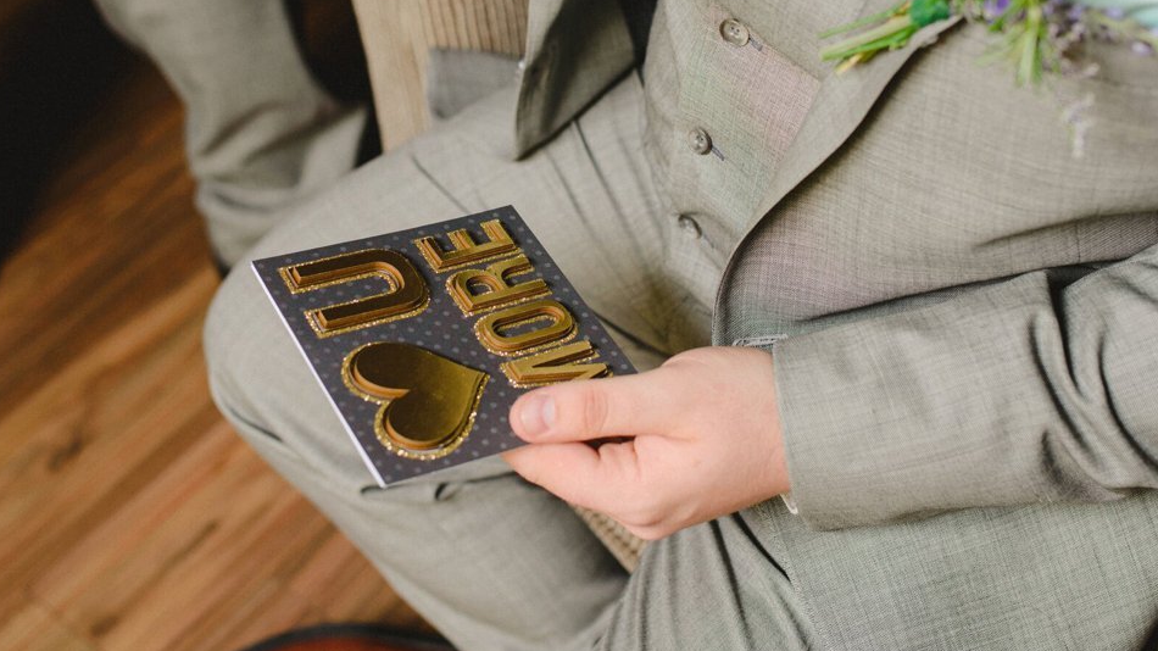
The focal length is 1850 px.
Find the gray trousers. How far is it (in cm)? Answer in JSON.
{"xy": [702, 583], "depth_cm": 102.4}
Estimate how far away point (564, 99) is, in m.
1.191
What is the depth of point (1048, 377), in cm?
93.4
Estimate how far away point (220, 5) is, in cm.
159.5
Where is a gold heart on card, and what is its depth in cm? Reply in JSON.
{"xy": [415, 396], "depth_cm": 95.3}
